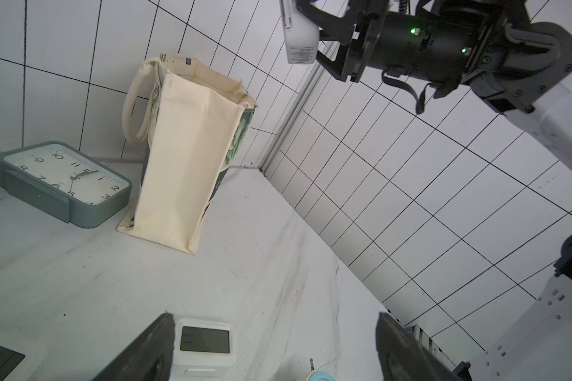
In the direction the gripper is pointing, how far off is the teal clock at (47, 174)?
It's 24.3 centimeters.

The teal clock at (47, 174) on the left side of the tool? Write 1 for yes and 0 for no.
1

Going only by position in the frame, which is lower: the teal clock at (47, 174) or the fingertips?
The fingertips are lower in the frame.

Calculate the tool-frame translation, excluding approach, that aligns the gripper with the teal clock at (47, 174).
Move 32.8 centimeters to the left and 3.1 centimeters down.

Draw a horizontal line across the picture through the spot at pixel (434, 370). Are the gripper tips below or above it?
In the picture, the gripper tips are above the spot at pixel (434, 370).

